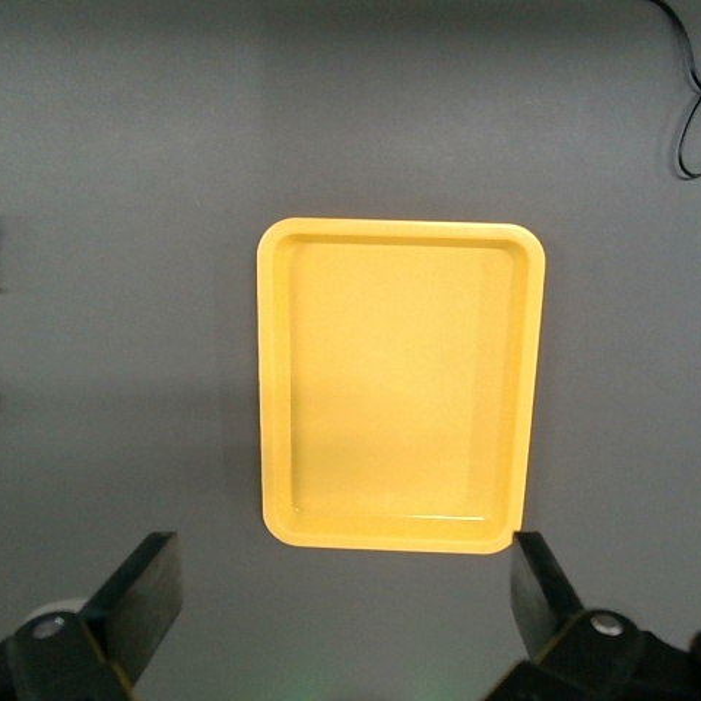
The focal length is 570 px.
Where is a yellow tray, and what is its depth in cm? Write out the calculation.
Position in the image: (399, 327)
Endpoints: (391, 550), (402, 221)
Apparent size = √((402 - 391)² + (550 - 221)²) = 329 px
Actual size ≈ 33.2 cm
Distance = focal length · actual size / apparent size = 570 · 33.2 / 329 = 57.5 cm
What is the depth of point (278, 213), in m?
0.539
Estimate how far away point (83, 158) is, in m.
0.537
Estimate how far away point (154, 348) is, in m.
0.575
